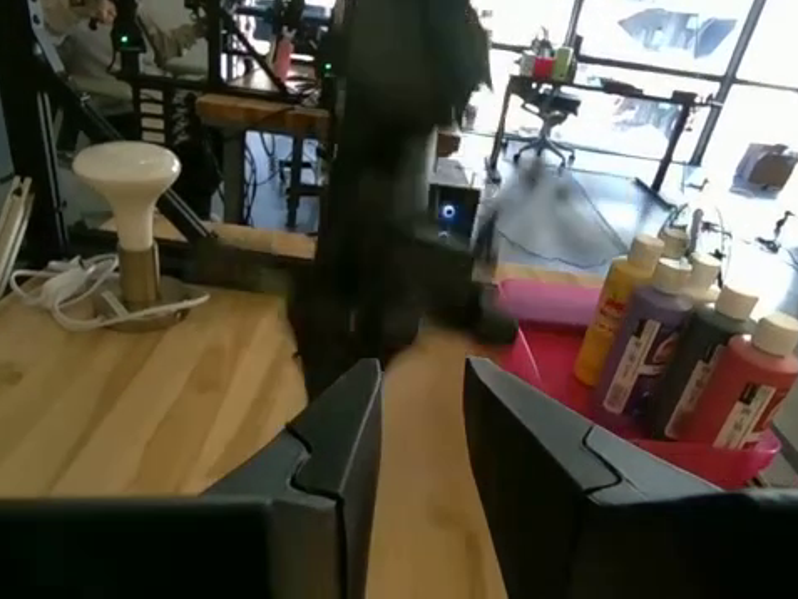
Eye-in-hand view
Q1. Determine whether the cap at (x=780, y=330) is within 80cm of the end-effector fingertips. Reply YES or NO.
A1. YES

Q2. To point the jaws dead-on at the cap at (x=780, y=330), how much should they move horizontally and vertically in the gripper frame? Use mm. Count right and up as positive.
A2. [275, -105]

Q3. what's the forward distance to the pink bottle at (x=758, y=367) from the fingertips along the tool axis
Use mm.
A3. 253

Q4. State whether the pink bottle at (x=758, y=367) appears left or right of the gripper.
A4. right

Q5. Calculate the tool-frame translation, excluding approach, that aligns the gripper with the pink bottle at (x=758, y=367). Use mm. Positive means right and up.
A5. [263, -133]

